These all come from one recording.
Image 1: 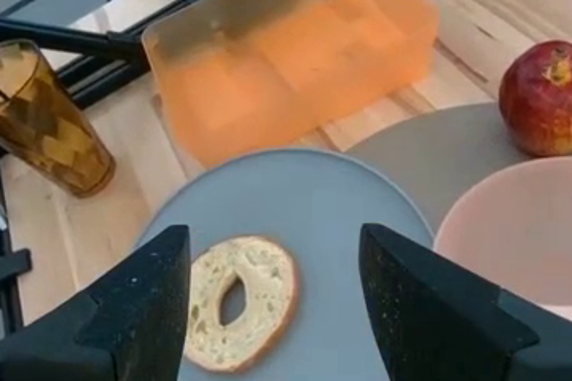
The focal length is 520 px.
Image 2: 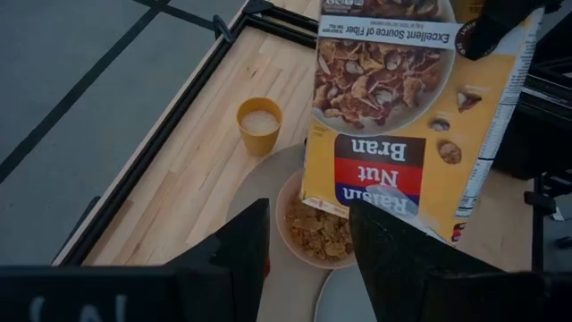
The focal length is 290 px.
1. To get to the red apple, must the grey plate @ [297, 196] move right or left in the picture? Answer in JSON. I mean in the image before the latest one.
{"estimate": "right"}
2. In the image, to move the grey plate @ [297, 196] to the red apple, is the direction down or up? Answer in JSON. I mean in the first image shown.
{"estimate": "up"}
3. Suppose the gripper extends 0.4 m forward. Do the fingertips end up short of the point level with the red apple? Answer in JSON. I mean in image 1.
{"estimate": false}
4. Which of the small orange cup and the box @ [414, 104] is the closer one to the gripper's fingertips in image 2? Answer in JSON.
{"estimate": "box"}
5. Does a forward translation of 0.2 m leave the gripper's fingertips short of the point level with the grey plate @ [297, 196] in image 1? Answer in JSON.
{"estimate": true}
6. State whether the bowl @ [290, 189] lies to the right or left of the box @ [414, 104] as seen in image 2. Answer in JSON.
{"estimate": "left"}
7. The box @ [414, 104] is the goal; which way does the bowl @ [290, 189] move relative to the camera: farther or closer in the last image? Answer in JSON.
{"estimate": "closer"}
